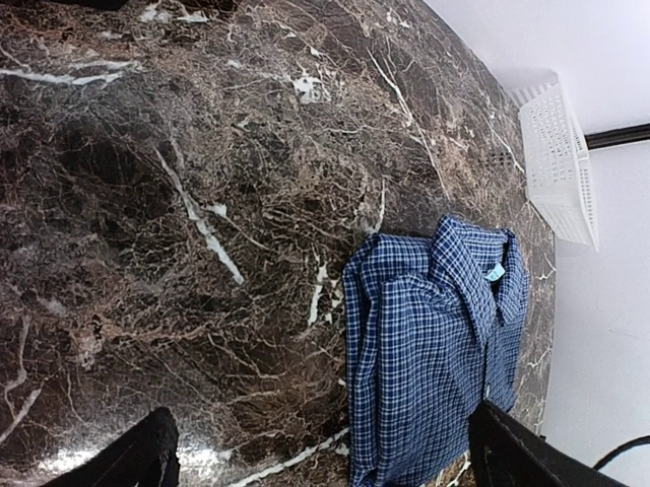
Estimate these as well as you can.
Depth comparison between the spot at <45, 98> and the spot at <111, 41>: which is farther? spot at <111, 41>
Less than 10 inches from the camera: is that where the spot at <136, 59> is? Yes
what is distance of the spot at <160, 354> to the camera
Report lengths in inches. 6.1
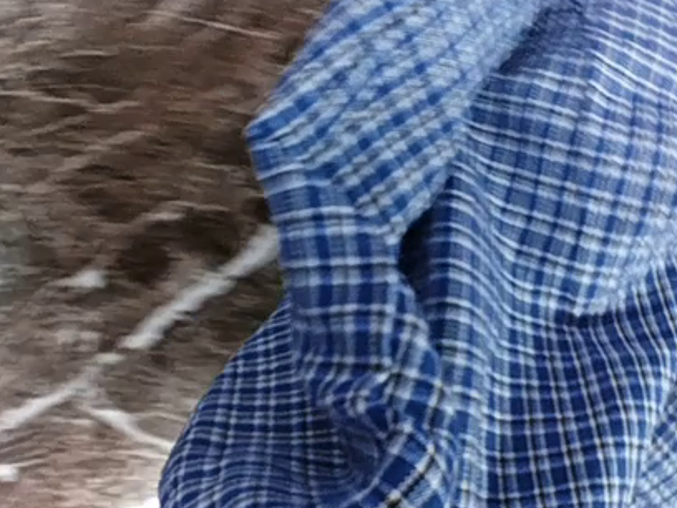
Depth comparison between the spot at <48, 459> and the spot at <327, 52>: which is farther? spot at <48, 459>
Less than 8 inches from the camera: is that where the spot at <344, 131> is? Yes
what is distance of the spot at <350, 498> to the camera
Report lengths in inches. 3.1
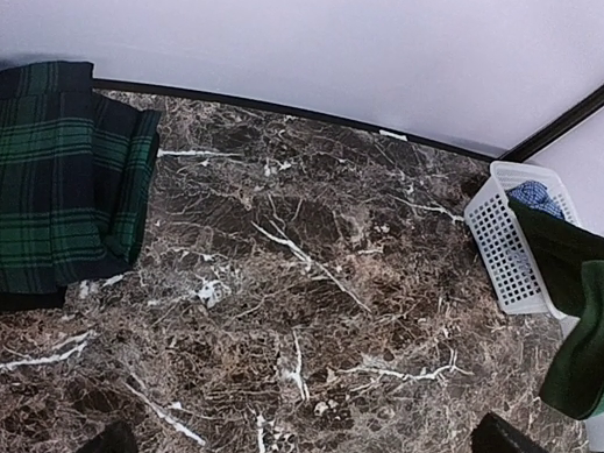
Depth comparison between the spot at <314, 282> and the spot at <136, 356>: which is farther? spot at <314, 282>
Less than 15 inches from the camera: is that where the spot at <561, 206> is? No
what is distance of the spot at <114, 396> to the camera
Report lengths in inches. 11.1
